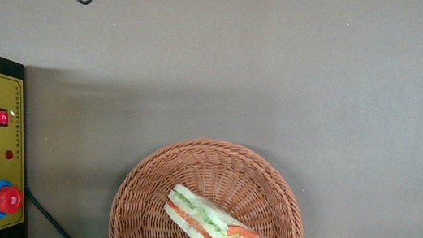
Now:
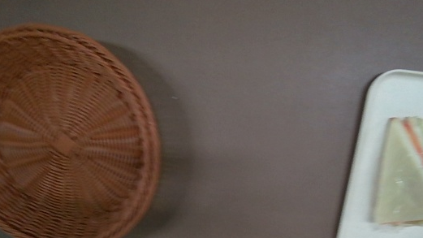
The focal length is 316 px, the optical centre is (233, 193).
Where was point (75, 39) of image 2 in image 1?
[238, 150]
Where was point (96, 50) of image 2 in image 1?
[254, 159]
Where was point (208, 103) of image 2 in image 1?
[332, 194]
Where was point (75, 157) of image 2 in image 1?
out of view
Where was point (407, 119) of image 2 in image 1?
out of view
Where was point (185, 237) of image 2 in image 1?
out of view
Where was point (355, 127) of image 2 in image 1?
out of view
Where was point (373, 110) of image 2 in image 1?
out of view
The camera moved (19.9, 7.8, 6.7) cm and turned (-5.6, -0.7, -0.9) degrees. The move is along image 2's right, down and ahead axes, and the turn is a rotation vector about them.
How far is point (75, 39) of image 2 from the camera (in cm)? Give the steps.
Match in image 1: (238, 150)
Lens distortion: small
Corrected for the turn = (238, 150) rotated by (5.6, 0.7, 0.9) degrees = (243, 118)
Disparity in x = 243 - 75 = 168 px
Pixels from centre = 243 - 233 = 10 px
Depth = (focal length × move right - pixels from centre × move ahead) / disparity = (316 × 19.9 - 10 × 6.7) / 168 = (6288.4 - 67) / 168 = 6221.4 / 168 = 37.0 cm
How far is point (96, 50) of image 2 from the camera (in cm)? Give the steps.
Match in image 1: (254, 159)
Lens distortion: small
Corrected for the turn = (254, 159) rotated by (5.6, 0.7, 0.9) degrees = (259, 128)
Disparity in x = 259 - 96 = 163 px
Pixels from centre = 259 - 233 = 26 px
Depth = (focal length × move right - pixels from centre × move ahead) / disparity = (316 × 19.9 - 26 × 6.7) / 163 = (6288.4 - 174.2) / 163 = 6114.2 / 163 = 37.5 cm
